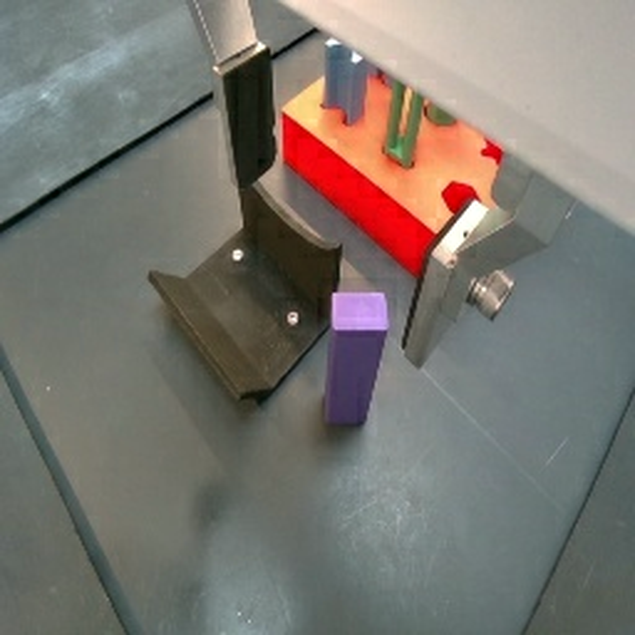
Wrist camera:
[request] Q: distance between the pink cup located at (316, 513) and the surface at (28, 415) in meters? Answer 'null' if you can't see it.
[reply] null
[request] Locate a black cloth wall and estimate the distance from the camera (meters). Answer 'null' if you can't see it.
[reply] null
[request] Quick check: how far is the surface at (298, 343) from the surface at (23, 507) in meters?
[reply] About 0.208 meters
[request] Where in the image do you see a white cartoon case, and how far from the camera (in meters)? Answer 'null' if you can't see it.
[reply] null
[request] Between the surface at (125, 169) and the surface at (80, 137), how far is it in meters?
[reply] About 0.066 meters
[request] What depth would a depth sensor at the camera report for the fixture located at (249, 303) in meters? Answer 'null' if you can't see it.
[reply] About 0.343 meters
